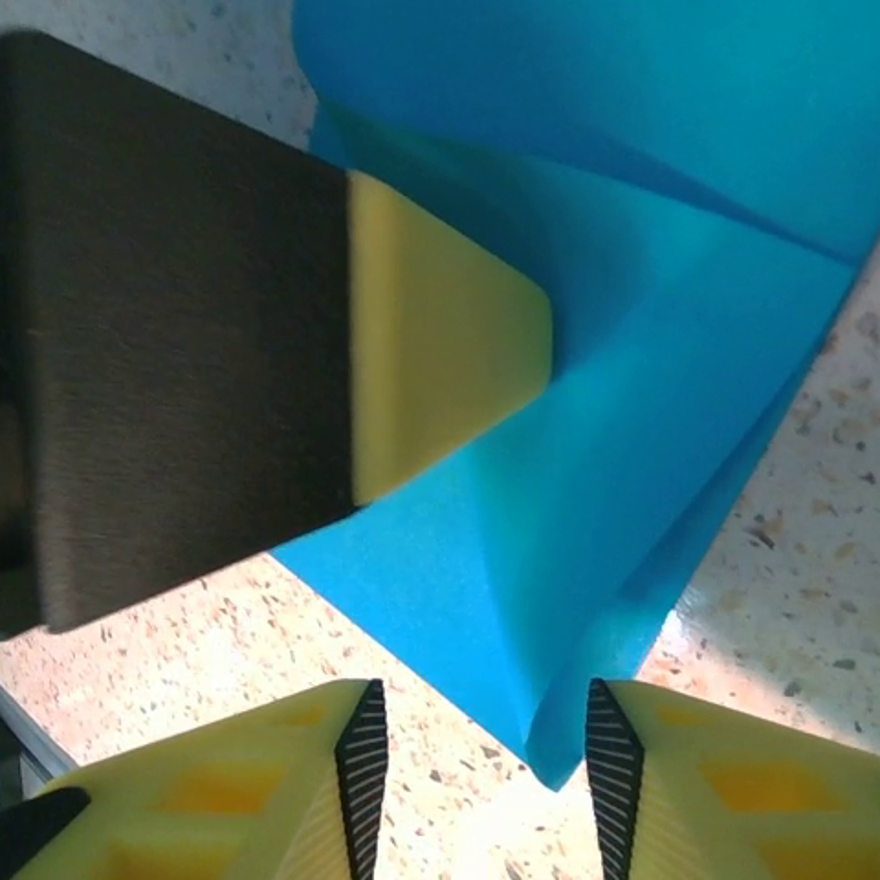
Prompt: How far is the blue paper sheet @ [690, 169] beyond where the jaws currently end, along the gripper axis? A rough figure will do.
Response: Looks like 3 cm.

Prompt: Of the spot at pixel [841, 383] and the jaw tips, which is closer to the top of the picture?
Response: The spot at pixel [841, 383] is closer to the top edge than the jaw tips.

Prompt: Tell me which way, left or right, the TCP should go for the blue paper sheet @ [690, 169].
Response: The blue paper sheet @ [690, 169]? right.

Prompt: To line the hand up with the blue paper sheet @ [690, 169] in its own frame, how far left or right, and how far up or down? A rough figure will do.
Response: Move 3 cm to the right and 6 cm up.

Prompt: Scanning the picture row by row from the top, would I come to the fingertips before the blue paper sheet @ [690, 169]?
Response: No.

